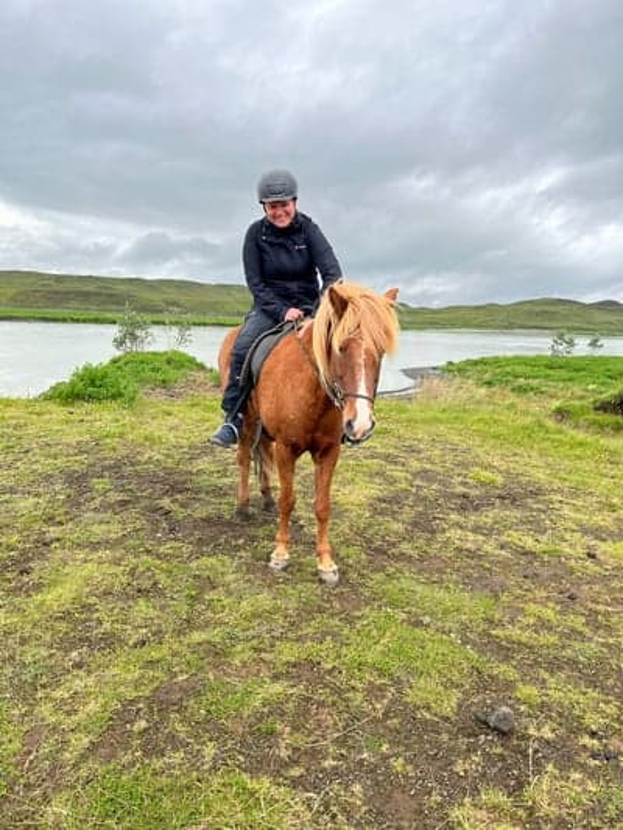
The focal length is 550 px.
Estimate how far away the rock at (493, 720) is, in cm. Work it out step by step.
Edges: (476, 718), (515, 718)
Real size ~ 21.1 cm
Size in pixels = 515 - 476 = 39 px
Distance = focal length * real size / size in pixels = 550 * 21.1 / 39 = 297.6 cm
